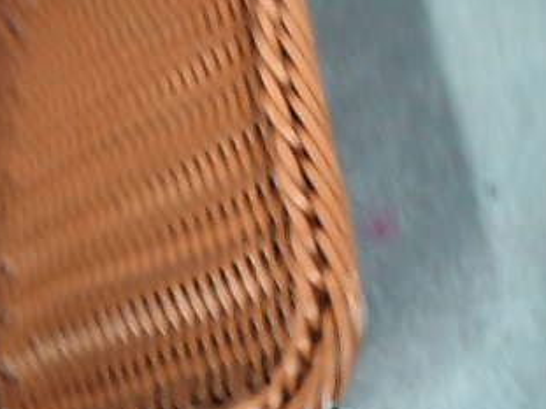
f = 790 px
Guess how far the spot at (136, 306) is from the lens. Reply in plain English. That's 27.2 cm.
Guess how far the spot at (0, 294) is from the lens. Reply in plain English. That's 30.9 cm.
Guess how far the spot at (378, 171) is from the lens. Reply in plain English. That's 25.4 cm.
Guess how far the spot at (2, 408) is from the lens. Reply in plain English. That's 28.7 cm.
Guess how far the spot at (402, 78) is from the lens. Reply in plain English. That's 26.4 cm.
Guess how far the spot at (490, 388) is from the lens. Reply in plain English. That's 20.8 cm.
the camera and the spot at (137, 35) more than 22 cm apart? Yes.
